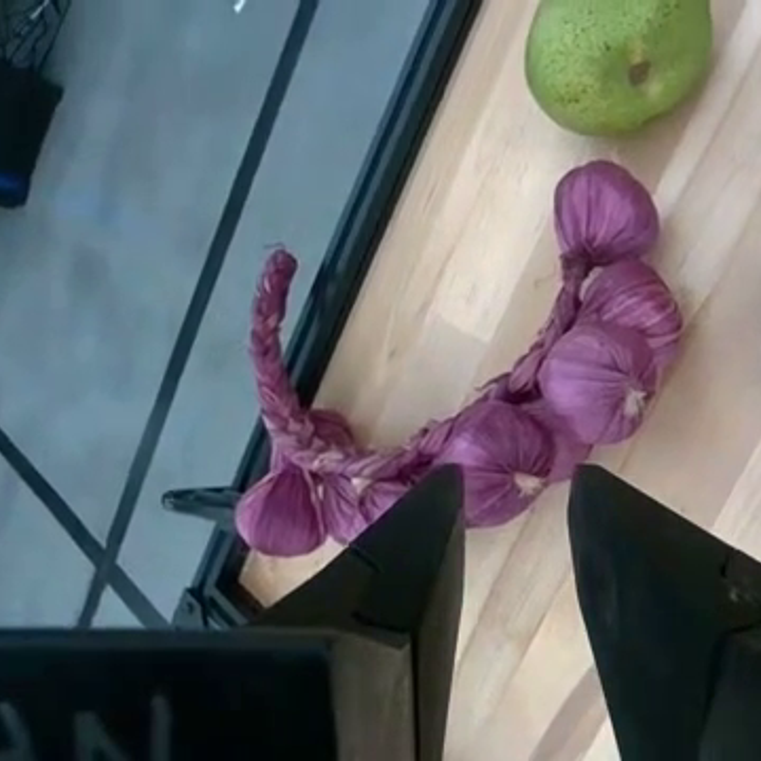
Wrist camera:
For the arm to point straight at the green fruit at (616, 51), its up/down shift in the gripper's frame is 90 mm up.
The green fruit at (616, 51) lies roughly 241 mm from the fingertips.
